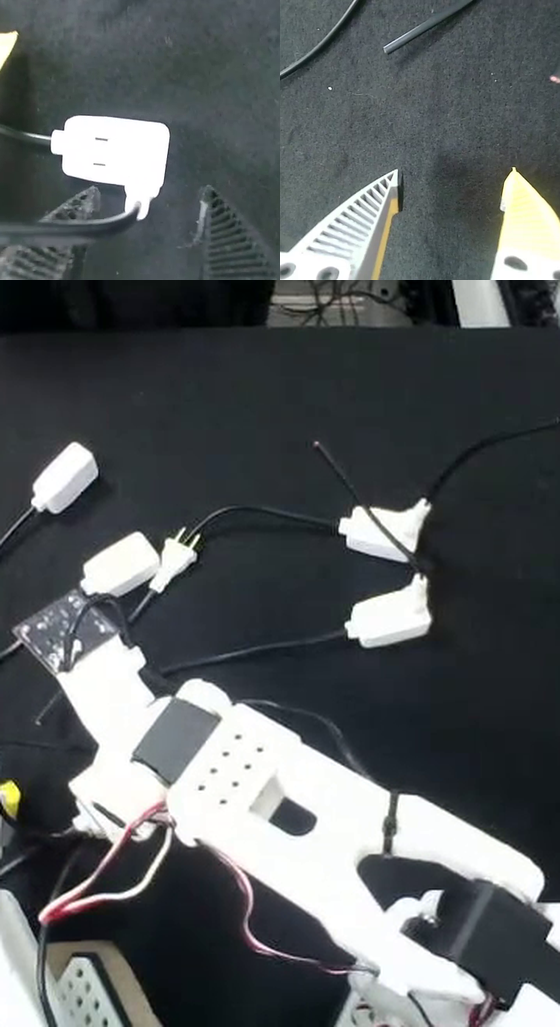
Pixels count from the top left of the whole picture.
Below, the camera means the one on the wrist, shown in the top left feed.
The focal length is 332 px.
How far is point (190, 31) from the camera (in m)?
0.16
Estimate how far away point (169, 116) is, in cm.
16.6
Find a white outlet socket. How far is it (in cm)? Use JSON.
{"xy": [114, 151], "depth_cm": 15.4}
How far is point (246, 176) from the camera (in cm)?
16.8
